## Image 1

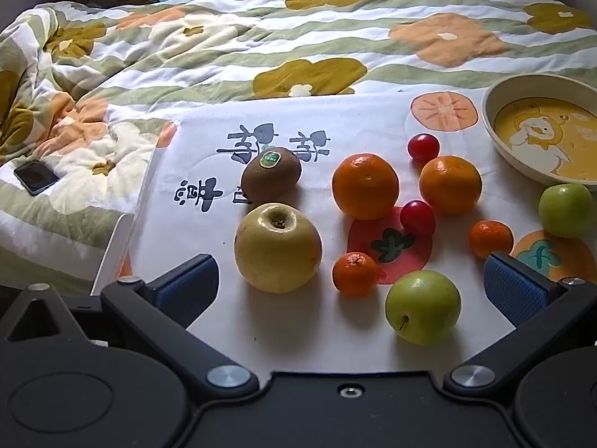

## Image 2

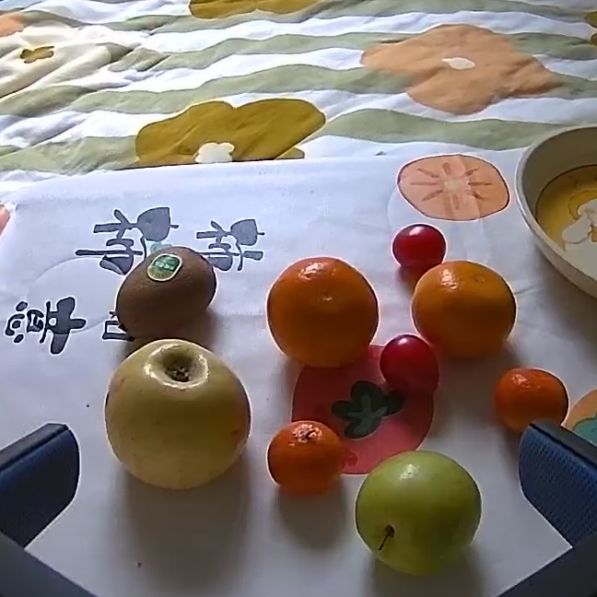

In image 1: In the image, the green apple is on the right.
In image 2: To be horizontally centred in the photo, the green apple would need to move left.
